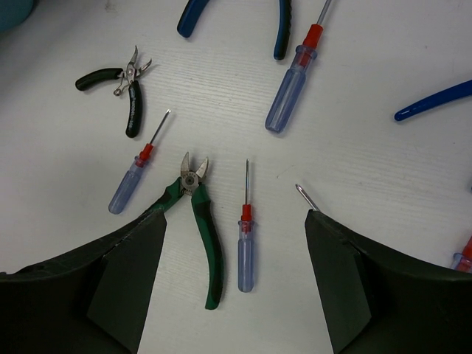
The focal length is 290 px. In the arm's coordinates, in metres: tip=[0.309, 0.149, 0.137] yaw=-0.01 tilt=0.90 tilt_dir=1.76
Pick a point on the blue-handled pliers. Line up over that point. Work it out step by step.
Blue-handled pliers: pixel (186, 29)
Going straight down, the gripper lands at: (269, 200)
Offset right in the picture ≈ -0.082 m
Offset up in the picture ≈ 0.174 m
Picture right, in the arm's axes = (cos(yaw), sin(yaw)) = (cos(-0.01), sin(-0.01)) = (1.000, -0.010)
Picture up, in the arm's axes = (-sin(yaw), cos(yaw)) = (0.010, 1.000)
Move = offset right * picture right + offset up * picture up = -0.082 * (1.000, -0.010) + 0.174 * (0.010, 1.000) = (-0.080, 0.175) m
New position = tip + move = (0.309, 0.149) + (-0.080, 0.175) = (0.229, 0.324) m
Distance to move = sqrt((-0.080)^2 + 0.175^2) = 0.192 m
Lined up before moving (within 0.02 m)? 0.192 >= 0.02, so no
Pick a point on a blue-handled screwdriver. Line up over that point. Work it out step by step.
Blue-handled screwdriver: pixel (130, 181)
Going straight down, the gripper lands at: (269, 200)
Offset right in the picture ≈ -0.146 m
Offset up in the picture ≈ 0.020 m
Picture right, in the arm's axes = (cos(yaw), sin(yaw)) = (cos(-0.01), sin(-0.01)) = (1.000, -0.010)
Picture up, in the arm's axes = (-sin(yaw), cos(yaw)) = (0.010, 1.000)
Move = offset right * picture right + offset up * picture up = -0.146 * (1.000, -0.010) + 0.020 * (0.010, 1.000) = (-0.146, 0.021) m
New position = tip + move = (0.309, 0.149) + (-0.146, 0.021) = (0.163, 0.170) m
Distance to move = sqrt((-0.146)^2 + 0.021^2) = 0.148 m
Lined up before moving (within 0.02 m)? 0.148 >= 0.02, so no
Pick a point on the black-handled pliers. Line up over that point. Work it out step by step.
Black-handled pliers: pixel (102, 75)
Going straight down, the gripper lands at: (269, 200)
Offset right in the picture ≈ -0.182 m
Offset up in the picture ≈ 0.136 m
Picture right, in the arm's axes = (cos(yaw), sin(yaw)) = (cos(-0.01), sin(-0.01)) = (1.000, -0.010)
Picture up, in the arm's axes = (-sin(yaw), cos(yaw)) = (0.010, 1.000)
Move = offset right * picture right + offset up * picture up = -0.182 * (1.000, -0.010) + 0.136 * (0.010, 1.000) = (-0.181, 0.138) m
New position = tip + move = (0.309, 0.149) + (-0.181, 0.138) = (0.128, 0.287) m
Distance to move = sqrt((-0.181)^2 + 0.138^2) = 0.228 m
Lined up before moving (within 0.02 m)? 0.228 >= 0.02, so no
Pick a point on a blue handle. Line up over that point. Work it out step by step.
Blue handle: pixel (462, 90)
Going straight down, the gripper lands at: (269, 200)
Offset right in the picture ≈ 0.157 m
Offset up in the picture ≈ 0.091 m
Picture right, in the arm's axes = (cos(yaw), sin(yaw)) = (cos(-0.01), sin(-0.01)) = (1.000, -0.010)
Picture up, in the arm's axes = (-sin(yaw), cos(yaw)) = (0.010, 1.000)
Move = offset right * picture right + offset up * picture up = 0.157 * (1.000, -0.010) + 0.091 * (0.010, 1.000) = (0.158, 0.089) m
New position = tip + move = (0.309, 0.149) + (0.158, 0.089) = (0.467, 0.238) m
Distance to move = sqrt(0.158^2 + 0.089^2) = 0.181 m
Lined up before moving (within 0.02 m)? 0.181 >= 0.02, so no
